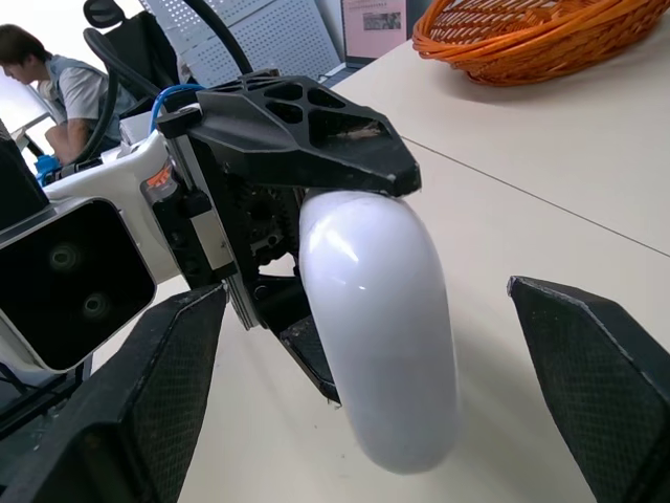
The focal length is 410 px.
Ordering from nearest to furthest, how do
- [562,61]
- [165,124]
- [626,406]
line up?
[626,406]
[165,124]
[562,61]

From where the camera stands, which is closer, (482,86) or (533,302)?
(533,302)

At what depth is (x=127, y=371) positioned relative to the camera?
6.2 centimetres

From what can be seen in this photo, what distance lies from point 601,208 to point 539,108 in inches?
6.60

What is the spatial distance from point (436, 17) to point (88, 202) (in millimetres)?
592

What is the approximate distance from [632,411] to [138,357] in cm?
7.8

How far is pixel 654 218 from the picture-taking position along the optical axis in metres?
0.274

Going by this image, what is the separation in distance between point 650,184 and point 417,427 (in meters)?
0.318

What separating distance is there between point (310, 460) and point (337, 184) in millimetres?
223

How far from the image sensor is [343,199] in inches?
2.98

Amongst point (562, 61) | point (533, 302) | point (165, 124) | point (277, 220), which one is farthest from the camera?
point (562, 61)

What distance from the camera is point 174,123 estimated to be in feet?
0.403

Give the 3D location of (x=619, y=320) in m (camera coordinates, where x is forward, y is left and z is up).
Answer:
(0.070, -0.049, -0.012)

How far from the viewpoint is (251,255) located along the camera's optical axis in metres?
0.151

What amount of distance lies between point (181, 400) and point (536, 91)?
19.32 inches

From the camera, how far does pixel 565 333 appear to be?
0.079 meters

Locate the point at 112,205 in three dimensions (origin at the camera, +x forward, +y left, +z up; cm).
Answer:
(13.7, 7.7, 1.5)

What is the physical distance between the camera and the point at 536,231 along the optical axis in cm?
30.8

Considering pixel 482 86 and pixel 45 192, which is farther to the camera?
pixel 482 86

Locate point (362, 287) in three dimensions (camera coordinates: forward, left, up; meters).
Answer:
(0.066, -0.004, -0.006)

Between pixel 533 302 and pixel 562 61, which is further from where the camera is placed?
pixel 562 61

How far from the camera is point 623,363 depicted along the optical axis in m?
0.063

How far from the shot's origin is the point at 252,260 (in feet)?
0.496
